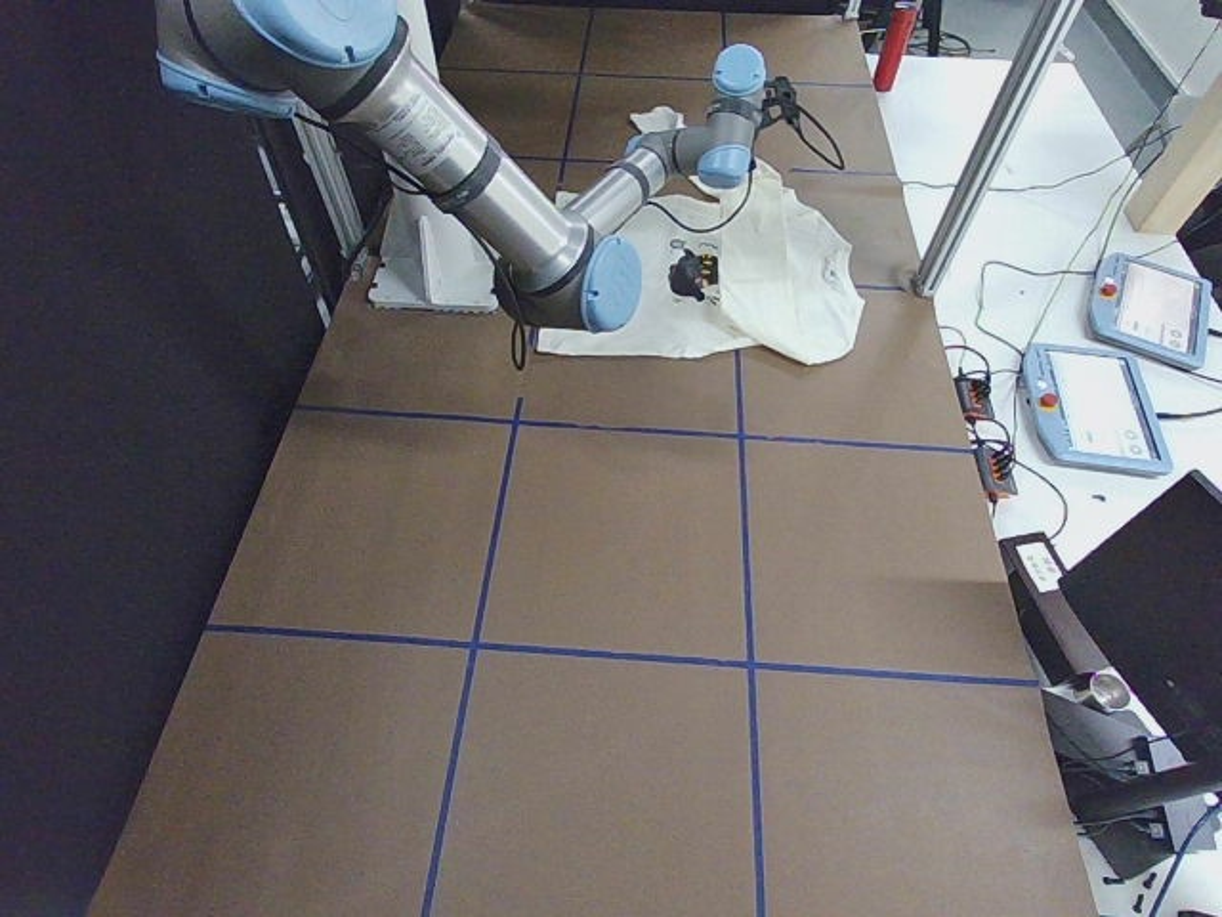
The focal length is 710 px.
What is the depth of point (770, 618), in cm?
104.6
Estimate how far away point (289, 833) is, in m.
0.885
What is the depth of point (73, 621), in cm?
83.0
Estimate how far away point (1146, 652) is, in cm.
90.1
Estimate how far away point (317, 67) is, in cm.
57.9
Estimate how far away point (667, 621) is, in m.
1.044
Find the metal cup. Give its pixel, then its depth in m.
(1108, 690), 1.064 m
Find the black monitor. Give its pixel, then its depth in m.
(1150, 598), 0.873 m
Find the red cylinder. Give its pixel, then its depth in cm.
(900, 31), 195.3 cm
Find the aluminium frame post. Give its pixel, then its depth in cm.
(1026, 62), 106.2 cm
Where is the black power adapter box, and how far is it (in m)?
(1060, 646), 1.071 m
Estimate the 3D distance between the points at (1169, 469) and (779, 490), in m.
0.739
